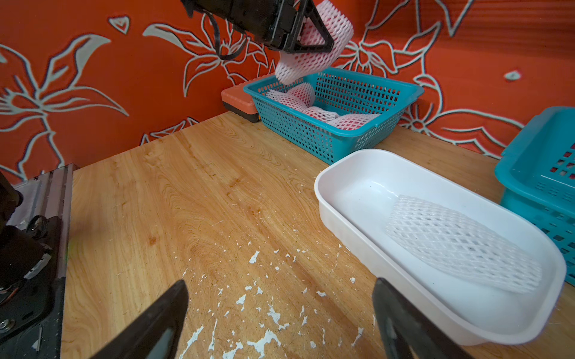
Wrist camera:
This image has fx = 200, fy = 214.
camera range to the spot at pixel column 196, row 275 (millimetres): 283
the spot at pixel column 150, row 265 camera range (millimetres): 300
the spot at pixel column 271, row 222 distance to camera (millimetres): 341
